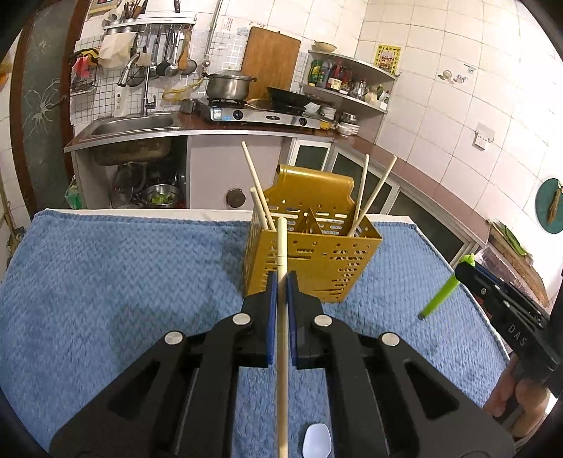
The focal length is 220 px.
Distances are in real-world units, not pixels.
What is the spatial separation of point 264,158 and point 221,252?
980mm

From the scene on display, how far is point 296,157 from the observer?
1271 millimetres

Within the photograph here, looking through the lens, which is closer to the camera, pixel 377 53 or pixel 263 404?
pixel 263 404

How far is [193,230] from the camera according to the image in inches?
14.09

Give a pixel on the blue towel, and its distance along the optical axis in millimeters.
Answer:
(105, 282), 229 millimeters

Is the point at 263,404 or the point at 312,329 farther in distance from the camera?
the point at 263,404

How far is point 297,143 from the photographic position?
1205 millimetres

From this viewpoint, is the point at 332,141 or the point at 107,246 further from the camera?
the point at 332,141

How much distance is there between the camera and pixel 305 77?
59.12 inches

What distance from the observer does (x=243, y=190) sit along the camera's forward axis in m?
1.30

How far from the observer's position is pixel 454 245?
2.597ft

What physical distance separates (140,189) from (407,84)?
2.04 m

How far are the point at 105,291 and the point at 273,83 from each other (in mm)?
1662

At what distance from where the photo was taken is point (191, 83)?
1.11m

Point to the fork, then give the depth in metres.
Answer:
[443, 292], 0.163 metres

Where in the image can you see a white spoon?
(316,442)

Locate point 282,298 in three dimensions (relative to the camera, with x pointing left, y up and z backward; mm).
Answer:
(-1, -39, -112)

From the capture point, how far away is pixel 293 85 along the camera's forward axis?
4.951 ft

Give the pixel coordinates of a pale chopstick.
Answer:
(281,338)

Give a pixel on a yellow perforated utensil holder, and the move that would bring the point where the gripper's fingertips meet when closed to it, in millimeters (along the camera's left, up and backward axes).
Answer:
(316, 254), offset (-40, 2, -109)

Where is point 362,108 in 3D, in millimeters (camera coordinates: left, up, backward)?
(-721, 1029, -1640)

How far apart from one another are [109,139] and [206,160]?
0.51 metres
